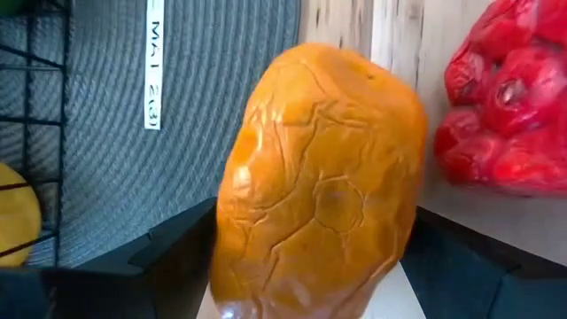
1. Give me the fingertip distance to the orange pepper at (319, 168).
approx. 4.4 centimeters
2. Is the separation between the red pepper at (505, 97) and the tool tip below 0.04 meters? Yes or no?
no
